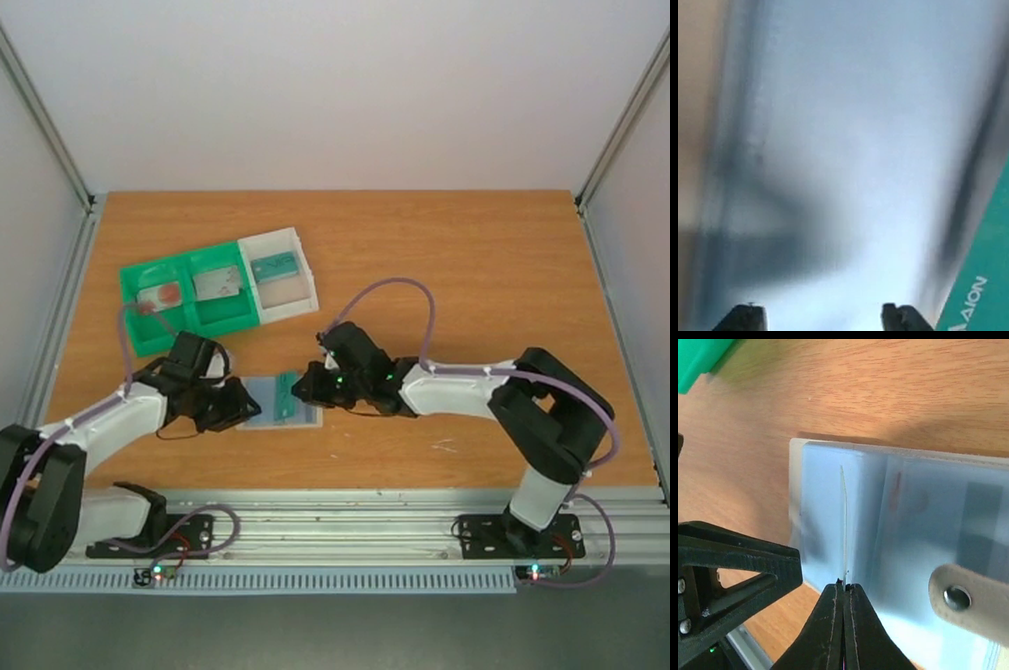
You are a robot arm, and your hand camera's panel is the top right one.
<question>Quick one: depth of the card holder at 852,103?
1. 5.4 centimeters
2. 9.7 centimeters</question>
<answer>2</answer>
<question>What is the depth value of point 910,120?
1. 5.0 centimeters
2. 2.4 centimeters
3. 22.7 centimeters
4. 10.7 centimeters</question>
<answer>4</answer>
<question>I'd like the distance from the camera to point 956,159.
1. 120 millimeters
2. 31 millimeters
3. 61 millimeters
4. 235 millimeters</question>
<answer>1</answer>
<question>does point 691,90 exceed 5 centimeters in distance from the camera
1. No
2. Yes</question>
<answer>2</answer>
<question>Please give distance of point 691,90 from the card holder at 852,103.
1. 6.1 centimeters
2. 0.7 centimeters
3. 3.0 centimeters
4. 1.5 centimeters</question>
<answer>3</answer>
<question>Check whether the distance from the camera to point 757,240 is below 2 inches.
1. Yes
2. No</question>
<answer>2</answer>
